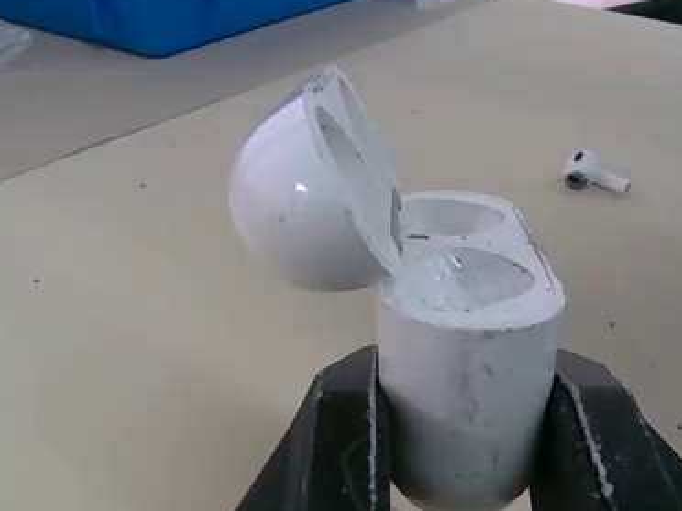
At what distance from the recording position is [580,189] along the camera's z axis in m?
0.300

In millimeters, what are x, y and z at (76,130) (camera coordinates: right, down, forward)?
(-118, -55, 340)

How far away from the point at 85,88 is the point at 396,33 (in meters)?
0.223

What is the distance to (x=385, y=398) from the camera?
79 millimetres

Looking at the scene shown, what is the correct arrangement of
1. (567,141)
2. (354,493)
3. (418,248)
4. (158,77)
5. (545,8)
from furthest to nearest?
(545,8), (158,77), (567,141), (418,248), (354,493)

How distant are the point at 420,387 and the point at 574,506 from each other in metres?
0.019

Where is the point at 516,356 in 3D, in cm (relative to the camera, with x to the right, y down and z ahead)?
(1.7, 1.0, 7.0)

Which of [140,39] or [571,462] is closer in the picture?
[571,462]

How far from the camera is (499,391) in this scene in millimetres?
71

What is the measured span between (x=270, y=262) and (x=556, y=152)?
0.931 ft

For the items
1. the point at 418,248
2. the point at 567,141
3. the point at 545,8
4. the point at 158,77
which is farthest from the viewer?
the point at 545,8

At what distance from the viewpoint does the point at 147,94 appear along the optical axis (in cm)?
38.5

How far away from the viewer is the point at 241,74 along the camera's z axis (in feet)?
1.384

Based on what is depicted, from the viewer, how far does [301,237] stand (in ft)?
0.229

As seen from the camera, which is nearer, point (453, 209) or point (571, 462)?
point (571, 462)

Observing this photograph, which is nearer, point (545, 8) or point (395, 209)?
point (395, 209)

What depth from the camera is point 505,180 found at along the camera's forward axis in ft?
0.999

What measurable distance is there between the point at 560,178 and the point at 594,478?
0.853ft

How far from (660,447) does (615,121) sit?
335mm

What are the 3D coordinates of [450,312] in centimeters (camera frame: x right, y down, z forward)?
(1.1, 0.6, 7.1)

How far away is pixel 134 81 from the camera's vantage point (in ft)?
1.315

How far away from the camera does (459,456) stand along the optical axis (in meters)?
0.075
